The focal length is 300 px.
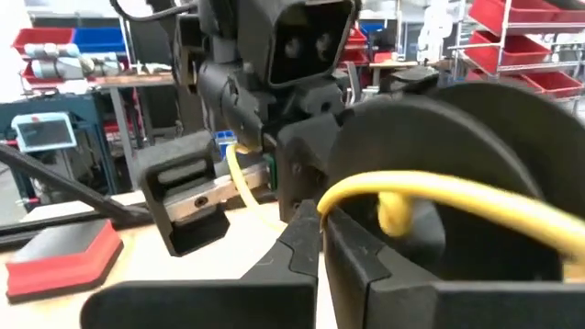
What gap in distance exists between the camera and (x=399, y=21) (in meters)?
4.432

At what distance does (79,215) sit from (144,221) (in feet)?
0.420

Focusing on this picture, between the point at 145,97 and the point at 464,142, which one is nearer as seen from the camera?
the point at 464,142

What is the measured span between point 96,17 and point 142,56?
2.574ft

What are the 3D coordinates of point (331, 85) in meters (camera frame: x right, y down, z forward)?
(0.020, -0.042, 0.158)

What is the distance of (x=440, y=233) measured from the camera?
86mm

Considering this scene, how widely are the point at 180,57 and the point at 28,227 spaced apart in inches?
20.86

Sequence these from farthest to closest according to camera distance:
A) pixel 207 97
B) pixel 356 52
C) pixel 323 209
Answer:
pixel 356 52, pixel 207 97, pixel 323 209

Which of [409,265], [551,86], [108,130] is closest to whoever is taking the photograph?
[409,265]

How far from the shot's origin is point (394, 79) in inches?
7.02

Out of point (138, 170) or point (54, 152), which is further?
point (54, 152)

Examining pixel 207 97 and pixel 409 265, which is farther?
pixel 207 97

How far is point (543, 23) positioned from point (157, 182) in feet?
10.999

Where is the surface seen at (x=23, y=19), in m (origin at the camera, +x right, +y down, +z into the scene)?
(-3.021, -1.623, 3.348)

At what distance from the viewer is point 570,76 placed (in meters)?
2.835

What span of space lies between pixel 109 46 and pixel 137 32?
1.102 feet

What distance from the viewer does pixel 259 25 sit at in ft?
0.434

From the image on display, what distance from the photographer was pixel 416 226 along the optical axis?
8.9cm

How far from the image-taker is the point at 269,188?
0.158 metres

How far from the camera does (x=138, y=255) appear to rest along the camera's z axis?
1.540 ft

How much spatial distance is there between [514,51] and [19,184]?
3.985 metres

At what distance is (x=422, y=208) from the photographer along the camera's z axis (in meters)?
0.087

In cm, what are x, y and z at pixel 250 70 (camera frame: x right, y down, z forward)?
(-2.2, -4.9, 15.4)
